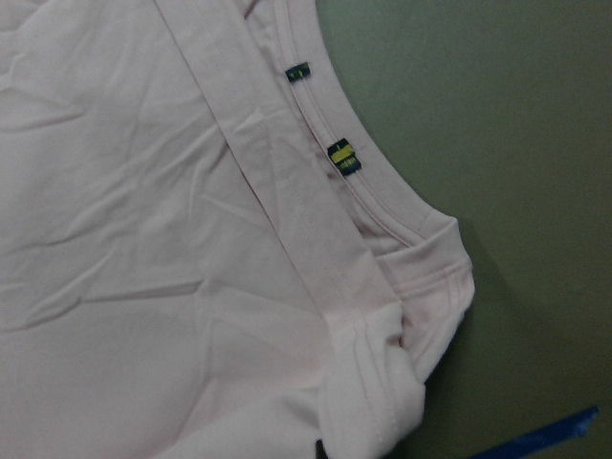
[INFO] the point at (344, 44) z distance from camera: 23.0 centimeters.
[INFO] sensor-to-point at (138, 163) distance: 24.7 centimeters.
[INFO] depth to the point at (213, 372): 24.2 centimeters.
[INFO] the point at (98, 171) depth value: 25.0 centimeters.
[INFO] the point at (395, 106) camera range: 22.6 centimeters.
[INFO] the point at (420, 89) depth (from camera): 22.5 centimeters.
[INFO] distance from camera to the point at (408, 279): 22.6 centimeters.
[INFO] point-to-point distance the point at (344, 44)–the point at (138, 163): 12.9 centimeters.
